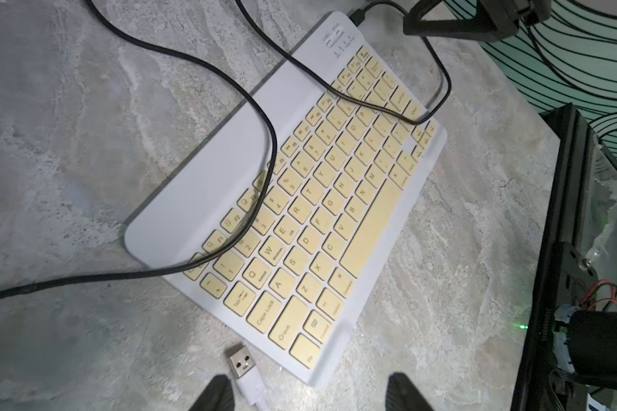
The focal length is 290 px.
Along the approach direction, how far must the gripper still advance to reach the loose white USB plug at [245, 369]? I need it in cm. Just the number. 5.4
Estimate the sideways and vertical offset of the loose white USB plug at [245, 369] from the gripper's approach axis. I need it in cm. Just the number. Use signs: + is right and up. -3.8, -6.1
